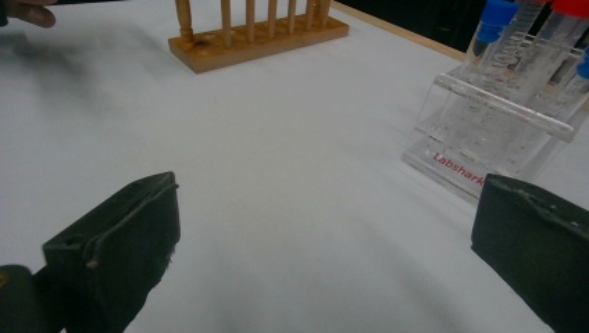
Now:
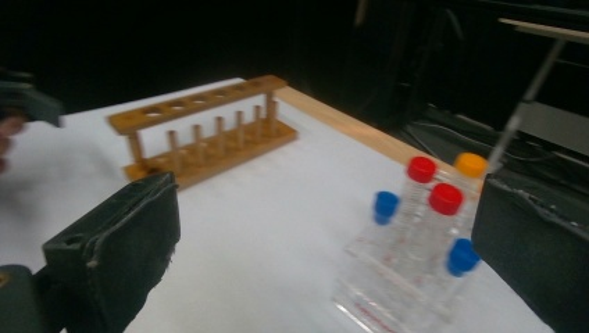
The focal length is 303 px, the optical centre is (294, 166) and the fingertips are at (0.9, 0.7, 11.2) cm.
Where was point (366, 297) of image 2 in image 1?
[450, 144]
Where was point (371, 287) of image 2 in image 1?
[460, 131]
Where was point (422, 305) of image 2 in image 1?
[535, 128]
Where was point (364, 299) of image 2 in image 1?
[447, 147]
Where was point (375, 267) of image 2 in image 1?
[478, 95]
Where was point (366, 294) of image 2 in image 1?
[450, 141]
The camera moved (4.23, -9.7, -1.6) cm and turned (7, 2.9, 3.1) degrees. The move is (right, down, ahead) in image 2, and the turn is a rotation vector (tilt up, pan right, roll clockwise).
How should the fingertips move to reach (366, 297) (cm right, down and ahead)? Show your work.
Same point in image 1: (450, 144)
Lens distortion: small
With the camera's turn undone = (450, 144) rotated by (-7, -2.9, -3.1) degrees = (430, 173)
Parallax in y = 173 - 297 = -124 px
Pixels from centre = 173 - 166 = 7 px
Depth = (focal length * move down - pixels from centre * move ahead) / parallax = (303 * (-9.7) - 7 * (-1.6)) / (-124) = (-2939.1 - (-11.2)) / (-124) = -2927.9 / (-124) = 23.6 cm
Right of the camera = (x - centre x) * depth / focal length = (366 - 294) * 23.6 / 303 = 5.6 cm
Down from the camera = (y - centre y) * depth / focal length = (297 - 166) * 23.6 / 303 = 10.2 cm
Offset = (right, down, depth) - fingertips = (5.6, 10.2, 23.6) - (0.9, 0.7, 11.2) = (4.7, 9.5, 12.4) cm
If I closed now, would that point be between the fingertips? no
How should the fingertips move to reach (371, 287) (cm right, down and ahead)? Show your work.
Same point in image 1: (460, 131)
Lens distortion: small
With the camera's turn undone = (460, 131) rotated by (-7, -2.9, -3.1) degrees = (438, 160)
Parallax in y = 160 - 287 = -127 px
Pixels from centre = 160 - 166 = -6 px
Depth = (focal length * move down - pixels from centre * move ahead) / parallax = (303 * (-9.7) - (-6) * (-1.6)) / (-127) = (-2939.1 - 9.6) / (-127) = -2948.7 / (-127) = 23.2 cm
Right of the camera ≈ 6.0 cm
Down from the camera ≈ 9.4 cm
Offset = (right, down, depth) - fingertips = (6.0, 9.4, 23.2) - (0.9, 0.7, 11.2) = (5.1, 8.7, 12.0) cm
If I closed now, would that point be between the fingertips? no
